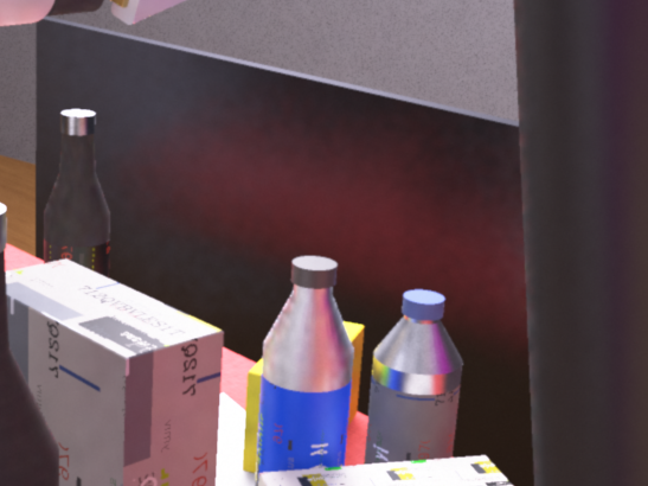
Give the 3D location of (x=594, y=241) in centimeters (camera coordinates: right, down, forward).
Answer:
(6.6, 0.0, 29.3)

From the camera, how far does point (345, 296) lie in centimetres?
128.1

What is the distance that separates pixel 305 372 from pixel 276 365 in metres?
0.021

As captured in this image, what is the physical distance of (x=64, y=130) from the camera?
1.048m

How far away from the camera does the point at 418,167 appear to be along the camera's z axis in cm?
118.0

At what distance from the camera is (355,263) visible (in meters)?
1.262

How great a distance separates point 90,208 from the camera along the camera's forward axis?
1.060 m

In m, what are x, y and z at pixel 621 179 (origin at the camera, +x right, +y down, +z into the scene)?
(0.071, -0.015, 0.288)

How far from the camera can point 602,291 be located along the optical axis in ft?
0.969

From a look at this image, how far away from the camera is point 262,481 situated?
78.5 cm

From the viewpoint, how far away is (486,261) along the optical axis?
3.740 feet

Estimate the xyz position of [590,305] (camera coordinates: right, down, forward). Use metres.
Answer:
(0.066, 0.015, 0.298)

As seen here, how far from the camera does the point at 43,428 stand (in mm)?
529
